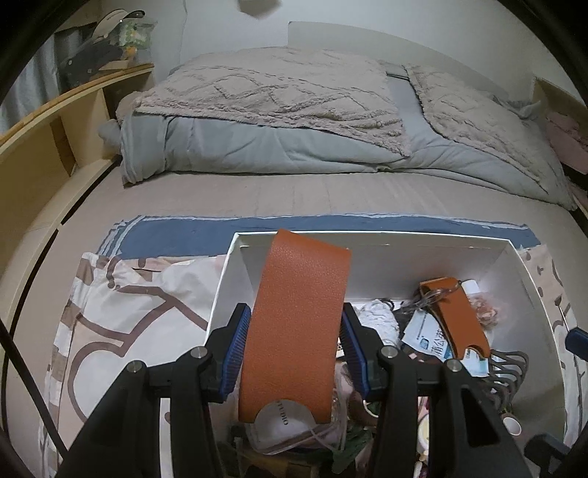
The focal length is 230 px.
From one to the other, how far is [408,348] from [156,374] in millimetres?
177

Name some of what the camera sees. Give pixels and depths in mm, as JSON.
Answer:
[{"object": "patterned cloth", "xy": [121, 305], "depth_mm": 218}, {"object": "white box", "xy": [368, 235], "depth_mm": 176}, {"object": "flat orange leather sleeve", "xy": [305, 279], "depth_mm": 111}]

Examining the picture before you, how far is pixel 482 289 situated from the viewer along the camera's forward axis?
0.215 meters

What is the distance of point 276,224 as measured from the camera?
32.2 cm

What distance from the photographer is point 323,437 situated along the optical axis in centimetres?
11.1

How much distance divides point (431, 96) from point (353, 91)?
11.89 inches

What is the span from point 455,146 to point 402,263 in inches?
20.97

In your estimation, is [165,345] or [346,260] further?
[165,345]

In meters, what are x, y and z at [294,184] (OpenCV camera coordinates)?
(0.006, -0.137, 0.443)

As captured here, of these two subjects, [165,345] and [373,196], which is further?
[373,196]

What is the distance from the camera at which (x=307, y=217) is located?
0.330 metres

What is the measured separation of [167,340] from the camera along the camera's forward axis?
0.702 ft

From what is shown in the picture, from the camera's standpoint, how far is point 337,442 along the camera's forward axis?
110 millimetres

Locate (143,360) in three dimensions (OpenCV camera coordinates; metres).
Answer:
(-0.168, 0.122, 0.193)

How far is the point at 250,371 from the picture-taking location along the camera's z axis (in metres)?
0.092

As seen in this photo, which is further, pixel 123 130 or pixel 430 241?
pixel 123 130

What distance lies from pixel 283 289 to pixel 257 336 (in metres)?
0.026

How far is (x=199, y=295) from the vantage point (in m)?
0.242
